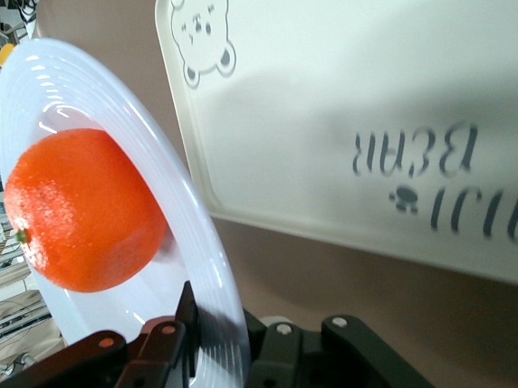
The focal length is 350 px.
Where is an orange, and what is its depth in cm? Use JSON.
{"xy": [86, 212], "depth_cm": 14.8}
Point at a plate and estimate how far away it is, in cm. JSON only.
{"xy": [53, 89], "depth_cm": 17.0}
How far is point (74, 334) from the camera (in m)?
0.256
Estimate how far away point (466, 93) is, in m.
0.188
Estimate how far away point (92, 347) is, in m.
0.106
